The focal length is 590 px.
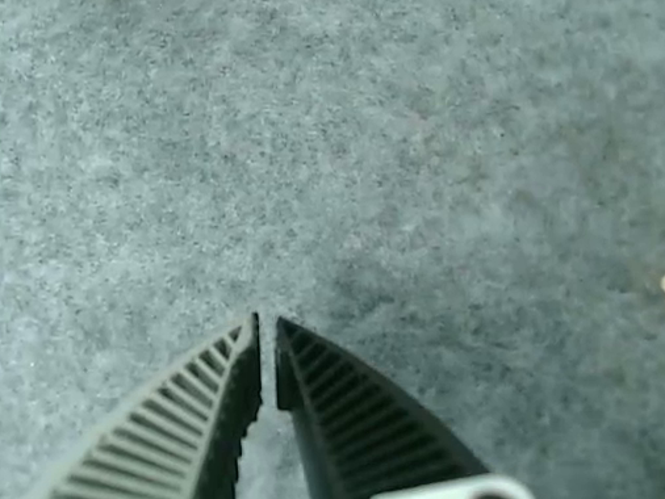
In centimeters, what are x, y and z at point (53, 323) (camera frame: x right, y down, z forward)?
(-8.2, 2.2, 17.4)

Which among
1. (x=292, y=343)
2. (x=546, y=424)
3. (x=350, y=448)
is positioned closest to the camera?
(x=350, y=448)

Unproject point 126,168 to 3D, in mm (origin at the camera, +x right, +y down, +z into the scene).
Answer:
(-63, -25, 179)

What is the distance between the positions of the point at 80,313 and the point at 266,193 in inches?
2.54

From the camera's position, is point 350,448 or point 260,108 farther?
point 260,108

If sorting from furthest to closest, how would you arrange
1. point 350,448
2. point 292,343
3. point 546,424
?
1. point 546,424
2. point 292,343
3. point 350,448

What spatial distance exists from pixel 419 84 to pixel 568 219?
0.058 m

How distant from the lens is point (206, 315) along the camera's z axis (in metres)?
0.171

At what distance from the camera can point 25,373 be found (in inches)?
6.75

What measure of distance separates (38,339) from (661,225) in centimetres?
18.0

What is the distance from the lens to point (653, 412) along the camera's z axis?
15.9cm

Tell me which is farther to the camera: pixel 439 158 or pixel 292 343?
pixel 439 158

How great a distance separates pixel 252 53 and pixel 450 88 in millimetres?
62

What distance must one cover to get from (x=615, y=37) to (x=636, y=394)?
0.103 meters

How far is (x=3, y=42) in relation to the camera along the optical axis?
189 mm

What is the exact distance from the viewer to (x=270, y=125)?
178 mm

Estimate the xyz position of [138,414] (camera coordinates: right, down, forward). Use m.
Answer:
(-0.031, 0.027, 0.096)

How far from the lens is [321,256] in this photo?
171 millimetres

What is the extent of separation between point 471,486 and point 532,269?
0.101m

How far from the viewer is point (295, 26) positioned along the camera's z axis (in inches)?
7.22

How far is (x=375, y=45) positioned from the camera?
0.180 m

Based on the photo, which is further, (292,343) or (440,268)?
(440,268)

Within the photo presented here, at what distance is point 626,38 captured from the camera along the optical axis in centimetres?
17.6
